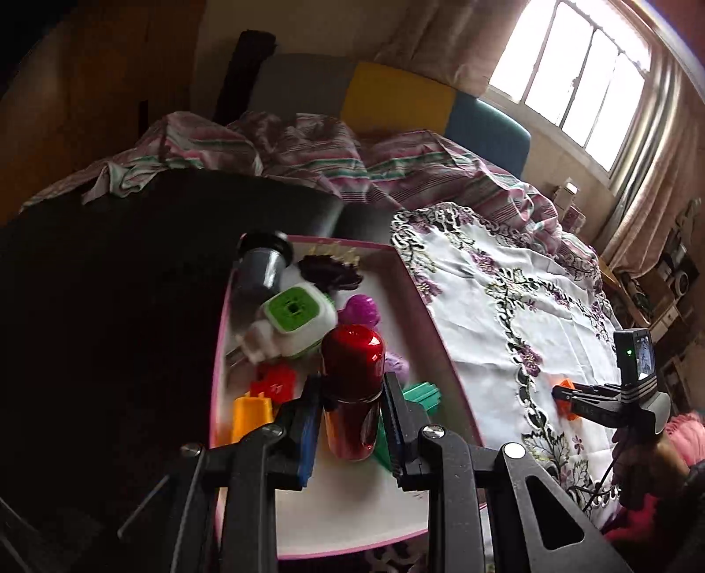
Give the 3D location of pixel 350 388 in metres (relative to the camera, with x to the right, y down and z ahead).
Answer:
(0.000, 0.030, 0.099)

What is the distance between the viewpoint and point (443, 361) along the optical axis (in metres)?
0.23

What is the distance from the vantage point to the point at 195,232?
1.039 ft

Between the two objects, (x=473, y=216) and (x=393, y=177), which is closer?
(x=473, y=216)

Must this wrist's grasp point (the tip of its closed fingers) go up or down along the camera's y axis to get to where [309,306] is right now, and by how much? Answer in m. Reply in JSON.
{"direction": "up", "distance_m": 0.036}

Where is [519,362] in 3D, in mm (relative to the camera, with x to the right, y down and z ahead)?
(218, 70, 296)

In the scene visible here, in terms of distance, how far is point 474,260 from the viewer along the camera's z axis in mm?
444

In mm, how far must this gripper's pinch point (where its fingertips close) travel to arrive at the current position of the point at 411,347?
144

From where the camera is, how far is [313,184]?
20.89 inches

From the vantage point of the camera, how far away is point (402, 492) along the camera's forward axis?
0.16 m

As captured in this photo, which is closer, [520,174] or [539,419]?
[539,419]

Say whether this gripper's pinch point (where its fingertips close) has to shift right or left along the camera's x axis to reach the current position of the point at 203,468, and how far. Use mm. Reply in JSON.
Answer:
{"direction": "left", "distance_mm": 42}

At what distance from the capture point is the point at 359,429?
4.22 inches

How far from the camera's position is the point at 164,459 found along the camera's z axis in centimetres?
13.9

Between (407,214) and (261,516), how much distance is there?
49.3 centimetres

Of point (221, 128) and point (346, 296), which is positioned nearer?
point (346, 296)

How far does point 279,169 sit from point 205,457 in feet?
2.16

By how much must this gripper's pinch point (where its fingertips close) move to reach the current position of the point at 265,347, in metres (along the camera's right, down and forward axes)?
(-0.062, -0.006, 0.060)

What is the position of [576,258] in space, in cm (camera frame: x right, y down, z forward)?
(61.5, -13.6, 53.8)

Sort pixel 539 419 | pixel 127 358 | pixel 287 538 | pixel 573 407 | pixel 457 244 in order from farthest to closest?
1. pixel 457 244
2. pixel 539 419
3. pixel 573 407
4. pixel 127 358
5. pixel 287 538

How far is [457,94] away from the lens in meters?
0.71

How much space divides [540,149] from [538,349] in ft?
4.09

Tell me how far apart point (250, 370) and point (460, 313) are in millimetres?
259

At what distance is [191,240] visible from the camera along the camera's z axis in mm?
303

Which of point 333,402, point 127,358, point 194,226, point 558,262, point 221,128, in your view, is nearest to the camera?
point 333,402

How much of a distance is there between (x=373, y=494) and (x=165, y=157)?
2.249 ft

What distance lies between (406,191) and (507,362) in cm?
51.0
